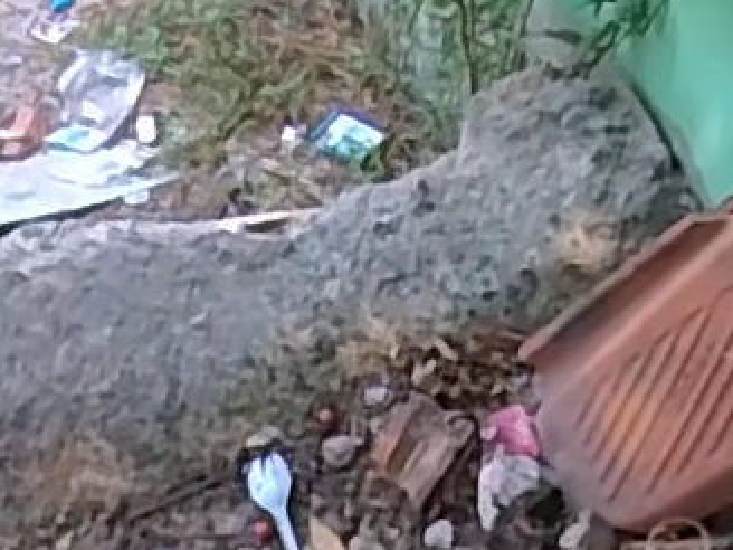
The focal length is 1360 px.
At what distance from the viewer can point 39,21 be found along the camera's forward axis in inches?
106.37

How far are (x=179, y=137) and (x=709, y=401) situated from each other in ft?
4.379

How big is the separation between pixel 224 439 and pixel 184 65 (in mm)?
1212

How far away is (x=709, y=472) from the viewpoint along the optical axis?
1086mm

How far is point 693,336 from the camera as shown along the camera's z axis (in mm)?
1094

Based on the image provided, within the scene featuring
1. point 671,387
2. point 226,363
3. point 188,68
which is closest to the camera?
point 671,387

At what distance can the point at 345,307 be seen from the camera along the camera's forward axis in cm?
128.1

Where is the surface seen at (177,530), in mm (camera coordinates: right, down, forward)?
(-166, 224, 1190)

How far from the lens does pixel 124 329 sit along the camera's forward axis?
1.260 metres

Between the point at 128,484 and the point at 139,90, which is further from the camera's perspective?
the point at 139,90

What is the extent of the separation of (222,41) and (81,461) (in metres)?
1.257

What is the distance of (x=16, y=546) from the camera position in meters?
1.175

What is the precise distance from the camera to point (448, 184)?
1.346 metres

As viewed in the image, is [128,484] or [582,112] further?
[582,112]

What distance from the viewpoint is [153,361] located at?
4.082 feet

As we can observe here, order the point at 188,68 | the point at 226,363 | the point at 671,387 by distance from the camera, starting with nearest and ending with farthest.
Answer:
the point at 671,387
the point at 226,363
the point at 188,68

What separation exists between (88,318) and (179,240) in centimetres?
14.6

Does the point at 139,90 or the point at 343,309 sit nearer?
the point at 343,309

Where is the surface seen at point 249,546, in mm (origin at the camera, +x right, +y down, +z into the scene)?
(-101, 234, 1172)

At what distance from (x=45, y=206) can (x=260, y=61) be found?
1.449 feet

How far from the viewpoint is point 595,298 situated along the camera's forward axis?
119.5 centimetres

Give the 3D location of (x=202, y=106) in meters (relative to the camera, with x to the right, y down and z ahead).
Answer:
(-0.270, -0.277, 2.228)

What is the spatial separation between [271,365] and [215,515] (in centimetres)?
14.7
